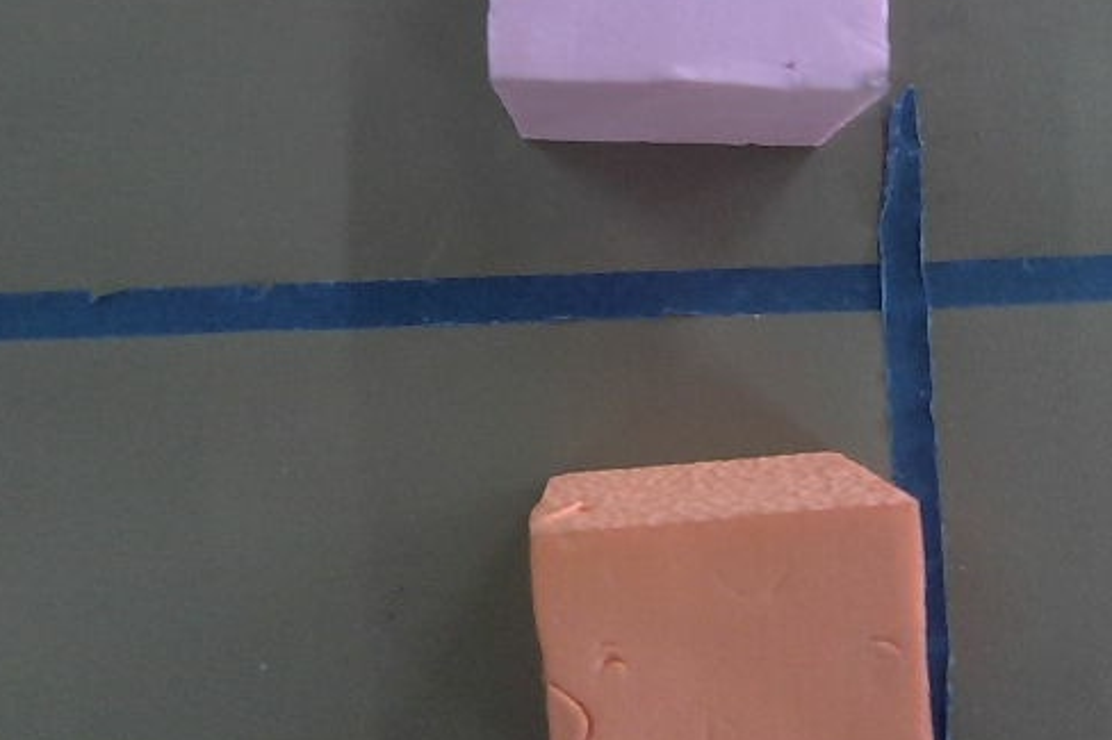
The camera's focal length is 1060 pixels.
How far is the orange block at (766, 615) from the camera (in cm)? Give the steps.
True size ≈ 5.8 cm
Edge pixels: (539, 627), (924, 608)
Size in pixels = √((924 − 539)² + (627 − 608)²) = 385 px
Distance from the camera = focal length × true size ÷ size in pixels = 1060 × 5.8 ÷ 385 = 16.0 cm
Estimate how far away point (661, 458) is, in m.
0.216
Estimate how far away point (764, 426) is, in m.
0.218
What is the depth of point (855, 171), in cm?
22.2
